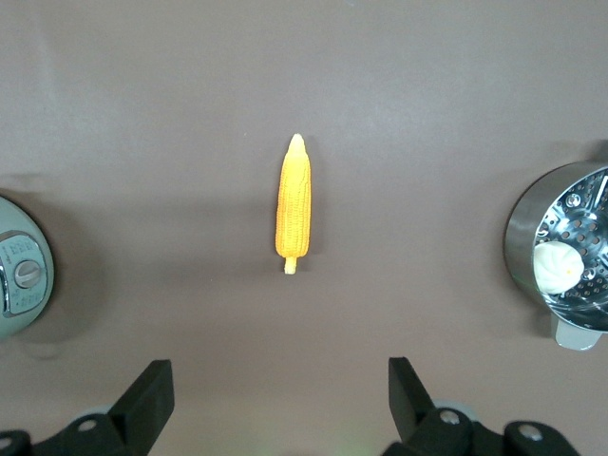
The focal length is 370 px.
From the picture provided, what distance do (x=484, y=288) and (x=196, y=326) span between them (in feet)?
1.567

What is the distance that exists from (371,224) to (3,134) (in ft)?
1.941

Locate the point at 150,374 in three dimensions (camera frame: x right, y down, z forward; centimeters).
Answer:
(-6.1, 5.7, 14.4)

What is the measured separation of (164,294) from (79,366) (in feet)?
0.718

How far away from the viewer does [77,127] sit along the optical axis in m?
0.561

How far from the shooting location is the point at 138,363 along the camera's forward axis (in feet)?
2.104

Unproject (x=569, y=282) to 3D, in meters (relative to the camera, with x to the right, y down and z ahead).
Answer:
(0.386, 0.078, 0.533)

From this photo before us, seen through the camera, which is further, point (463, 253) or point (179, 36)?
point (463, 253)

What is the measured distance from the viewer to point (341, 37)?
1.704ft

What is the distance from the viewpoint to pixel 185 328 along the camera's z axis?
24.53 inches

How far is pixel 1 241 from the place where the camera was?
19.74 inches

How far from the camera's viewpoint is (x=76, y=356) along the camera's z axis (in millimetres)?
644

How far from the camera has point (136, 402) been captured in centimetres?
11.7

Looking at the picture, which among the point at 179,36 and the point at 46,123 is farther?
the point at 46,123

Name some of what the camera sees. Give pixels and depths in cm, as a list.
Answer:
- corn (294, 211): 52.7 cm

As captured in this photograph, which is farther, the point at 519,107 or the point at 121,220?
the point at 121,220

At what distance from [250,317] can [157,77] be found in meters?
0.401

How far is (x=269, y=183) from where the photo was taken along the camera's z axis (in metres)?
0.567
